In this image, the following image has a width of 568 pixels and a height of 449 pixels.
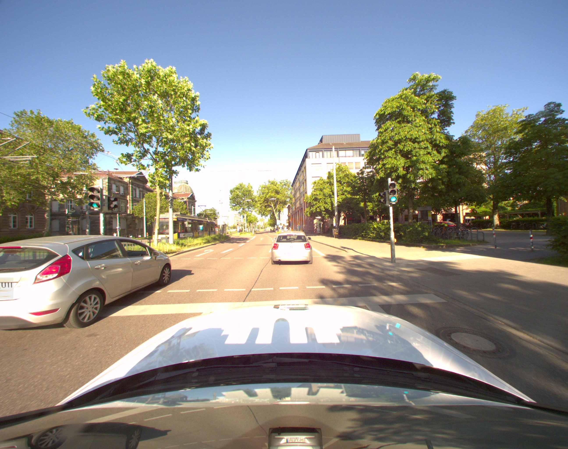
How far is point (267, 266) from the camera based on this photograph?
897cm

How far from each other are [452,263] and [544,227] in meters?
2.89

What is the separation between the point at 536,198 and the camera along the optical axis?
18924 millimetres

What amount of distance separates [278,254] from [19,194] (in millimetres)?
36991

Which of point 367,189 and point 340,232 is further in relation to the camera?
point 340,232

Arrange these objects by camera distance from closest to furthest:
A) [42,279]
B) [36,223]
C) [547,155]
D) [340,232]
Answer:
[42,279] → [547,155] → [340,232] → [36,223]

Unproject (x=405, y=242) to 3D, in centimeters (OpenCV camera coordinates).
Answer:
(791, 125, 1428)

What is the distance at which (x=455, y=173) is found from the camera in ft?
47.7

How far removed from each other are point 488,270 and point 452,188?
10.9 m

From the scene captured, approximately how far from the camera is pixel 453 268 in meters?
7.19

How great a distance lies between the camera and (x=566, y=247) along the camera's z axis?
6.73 m

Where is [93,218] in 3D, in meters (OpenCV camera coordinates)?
(-46.97, -1.05, 51.34)

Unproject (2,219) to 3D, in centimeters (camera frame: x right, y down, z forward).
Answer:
(-4137, -55, 3075)

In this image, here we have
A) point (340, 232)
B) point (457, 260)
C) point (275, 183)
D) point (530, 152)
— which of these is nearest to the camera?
point (457, 260)

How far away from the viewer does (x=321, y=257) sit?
11155 mm

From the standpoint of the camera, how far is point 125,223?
57.6 m

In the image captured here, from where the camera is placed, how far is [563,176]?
1462 centimetres

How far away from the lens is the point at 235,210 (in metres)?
53.3

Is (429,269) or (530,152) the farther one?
(530,152)

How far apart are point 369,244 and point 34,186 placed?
43.0m

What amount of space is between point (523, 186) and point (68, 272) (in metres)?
25.6

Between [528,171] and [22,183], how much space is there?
5111 centimetres

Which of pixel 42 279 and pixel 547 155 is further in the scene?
pixel 547 155
